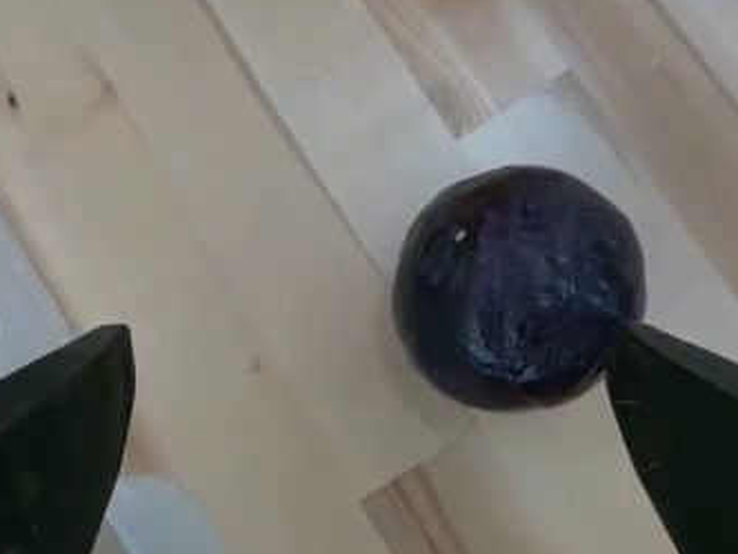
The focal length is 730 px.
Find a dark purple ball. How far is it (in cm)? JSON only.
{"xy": [519, 285], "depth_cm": 17.5}
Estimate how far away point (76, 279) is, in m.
0.25
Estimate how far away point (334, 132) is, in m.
0.24
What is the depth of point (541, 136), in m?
0.23
